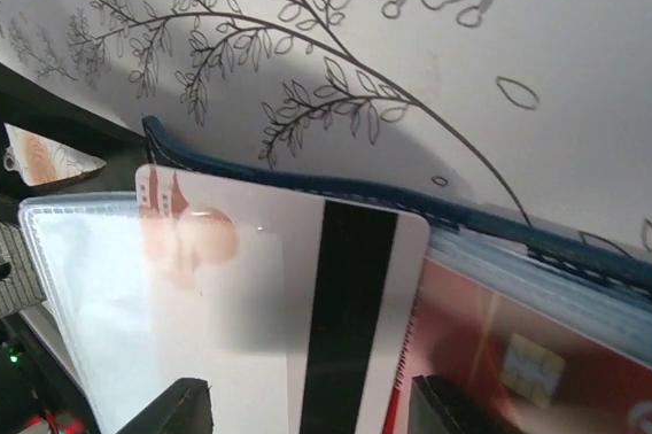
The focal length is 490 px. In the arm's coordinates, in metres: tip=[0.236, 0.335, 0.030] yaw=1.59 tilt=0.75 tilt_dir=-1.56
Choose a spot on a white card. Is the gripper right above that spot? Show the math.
White card: pixel (277, 326)
Going straight down, the gripper lands at: (348, 377)
Error right in the picture ≈ -0.015 m
Error up in the picture ≈ 0.008 m
Picture right, in the arm's axes = (cos(yaw), sin(yaw)) = (cos(1.59), sin(1.59)) = (-0.019, 1.000)
Picture up, in the arm's axes = (-sin(yaw), cos(yaw)) = (-1.000, -0.019)
Move = error right * picture right + error up * picture up = -0.015 * (-0.019, 1.000) + 0.008 * (-1.000, -0.019) = (-0.008, -0.015) m
Goal = tip + move = (0.236, 0.335) + (-0.008, -0.015) = (0.228, 0.320) m
Distance to move = sqrt((-0.008)^2 + (-0.015)^2) = 0.017 m
Lined up (within 0.02 m)? 0.017 < 0.02, so yes
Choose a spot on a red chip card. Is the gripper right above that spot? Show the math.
Red chip card: pixel (598, 407)
Going straight down, the gripper lands at: (348, 377)
Error right in the picture ≈ 0.041 m
Error up in the picture ≈ 0.010 m (as if seen from straight overhead; perspective puts the point's pixel below the landing spot)
Picture right, in the arm's axes = (cos(yaw), sin(yaw)) = (cos(1.59), sin(1.59)) = (-0.019, 1.000)
Picture up, in the arm's axes = (-sin(yaw), cos(yaw)) = (-1.000, -0.019)
Move = error right * picture right + error up * picture up = 0.041 * (-0.019, 1.000) + 0.010 * (-1.000, -0.019) = (-0.011, 0.041) m
Goal = tip + move = (0.236, 0.335) + (-0.011, 0.041) = (0.225, 0.376) m
Distance to move = sqrt((-0.011)^2 + 0.041^2) = 0.042 m
Lined up (within 0.02 m)? 0.042 >= 0.02, so no
